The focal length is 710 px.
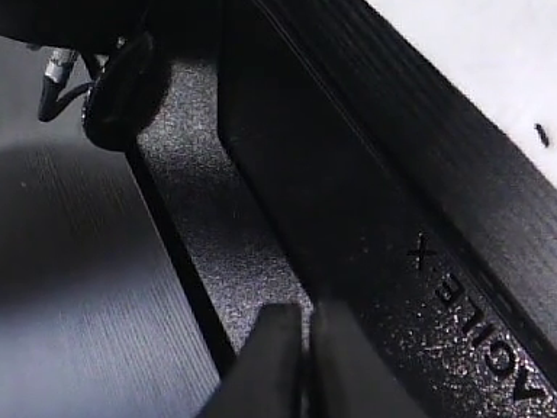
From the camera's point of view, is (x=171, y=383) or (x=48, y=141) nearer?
(x=171, y=383)

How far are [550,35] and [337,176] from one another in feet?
0.335

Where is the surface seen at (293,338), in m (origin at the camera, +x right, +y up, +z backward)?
(0.002, -0.018, -0.104)

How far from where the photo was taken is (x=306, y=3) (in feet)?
1.003

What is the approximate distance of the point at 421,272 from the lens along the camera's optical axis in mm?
258

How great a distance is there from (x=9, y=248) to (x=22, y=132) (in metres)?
0.092

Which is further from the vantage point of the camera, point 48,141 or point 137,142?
point 48,141

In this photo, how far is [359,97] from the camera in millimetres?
282

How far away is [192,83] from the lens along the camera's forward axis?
374 mm

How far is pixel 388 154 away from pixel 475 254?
5.2 centimetres

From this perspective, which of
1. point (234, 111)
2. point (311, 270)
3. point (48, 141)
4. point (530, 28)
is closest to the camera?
point (530, 28)

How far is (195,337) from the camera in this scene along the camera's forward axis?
0.369 meters

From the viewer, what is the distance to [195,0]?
1.212 ft

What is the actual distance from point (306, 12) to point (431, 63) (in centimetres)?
7.4

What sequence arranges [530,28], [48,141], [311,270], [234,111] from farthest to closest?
1. [48,141]
2. [234,111]
3. [311,270]
4. [530,28]

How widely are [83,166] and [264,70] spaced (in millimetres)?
200

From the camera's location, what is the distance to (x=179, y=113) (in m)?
0.384

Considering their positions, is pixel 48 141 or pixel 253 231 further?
pixel 48 141

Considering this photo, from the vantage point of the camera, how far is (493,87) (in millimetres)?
236

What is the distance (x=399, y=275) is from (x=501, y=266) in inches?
1.68

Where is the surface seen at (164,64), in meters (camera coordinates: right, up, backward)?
(-0.064, 0.081, -0.396)

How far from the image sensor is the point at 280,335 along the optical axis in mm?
104

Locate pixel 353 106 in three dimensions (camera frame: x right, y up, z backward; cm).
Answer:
(3.0, 4.1, -28.4)
